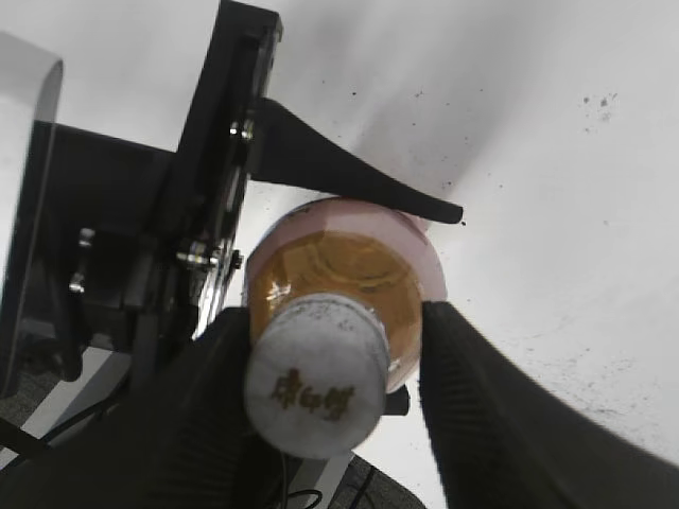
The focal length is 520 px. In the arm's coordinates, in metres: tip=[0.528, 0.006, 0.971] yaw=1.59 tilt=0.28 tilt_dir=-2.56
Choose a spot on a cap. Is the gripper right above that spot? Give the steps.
Cap: pixel (314, 388)
Going straight down, the gripper lands at: (337, 343)
Gap right in the image ≈ -0.002 m
Gap up in the image ≈ 0.000 m
Image right, in the arm's axes = (cos(yaw), sin(yaw)) = (cos(1.59), sin(1.59)) = (-0.019, 1.000)
Image up, in the arm's axes = (-sin(yaw), cos(yaw)) = (-1.000, -0.019)
Move = gap right * image right + gap up * image up = -0.002 * (-0.019, 1.000) + 0.000 * (-1.000, -0.019) = (0.000, -0.002) m
Target = tip + move = (0.528, 0.006) + (0.000, -0.002) = (0.528, 0.004) m
Distance to move = sqrt(0.000^2 + (-0.002)^2) = 0.002 m
Lined up (within 0.02 m)? 0.002 < 0.02, so yes
